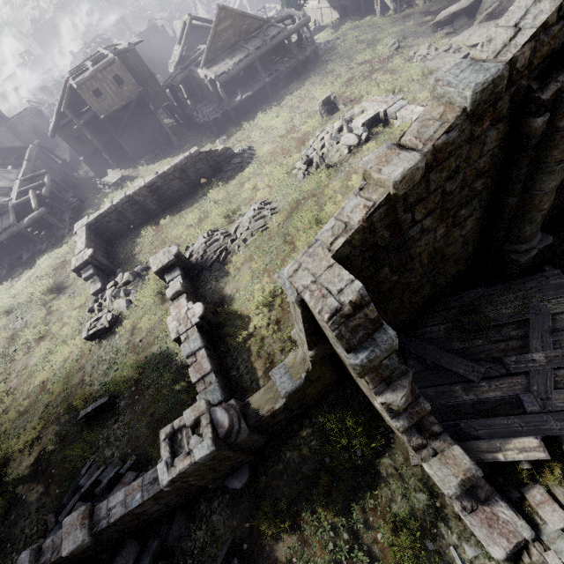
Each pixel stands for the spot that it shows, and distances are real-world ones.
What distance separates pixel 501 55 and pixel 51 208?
122 feet

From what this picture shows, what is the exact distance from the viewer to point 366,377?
15.2 ft

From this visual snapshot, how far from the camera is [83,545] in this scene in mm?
6570

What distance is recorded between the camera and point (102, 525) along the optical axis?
6715 mm

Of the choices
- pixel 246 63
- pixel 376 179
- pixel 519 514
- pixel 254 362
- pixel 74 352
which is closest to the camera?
pixel 376 179

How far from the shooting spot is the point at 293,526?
22.3 ft

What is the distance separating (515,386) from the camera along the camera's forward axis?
6074mm

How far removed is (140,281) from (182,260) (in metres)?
4.05

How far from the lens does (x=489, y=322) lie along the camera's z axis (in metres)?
6.95

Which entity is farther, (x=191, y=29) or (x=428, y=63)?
(x=191, y=29)

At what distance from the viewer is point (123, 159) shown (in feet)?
120

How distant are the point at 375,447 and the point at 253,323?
20.2 ft

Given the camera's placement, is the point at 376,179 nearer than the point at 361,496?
Yes

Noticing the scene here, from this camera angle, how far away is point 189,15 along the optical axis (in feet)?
105

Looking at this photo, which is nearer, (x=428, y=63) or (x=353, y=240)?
(x=353, y=240)

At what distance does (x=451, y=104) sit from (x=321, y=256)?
294 cm

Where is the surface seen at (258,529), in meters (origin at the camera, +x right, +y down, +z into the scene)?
(-0.59, 6.20, 7.07)

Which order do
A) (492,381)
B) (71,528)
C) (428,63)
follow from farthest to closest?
(428,63)
(71,528)
(492,381)

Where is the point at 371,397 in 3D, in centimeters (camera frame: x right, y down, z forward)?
(187, 240, 589)

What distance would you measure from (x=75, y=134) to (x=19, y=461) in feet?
108

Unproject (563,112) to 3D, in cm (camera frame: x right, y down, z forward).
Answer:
(449, -271, 450)

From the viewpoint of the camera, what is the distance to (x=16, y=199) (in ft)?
83.6

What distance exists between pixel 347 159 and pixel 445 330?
10521 mm
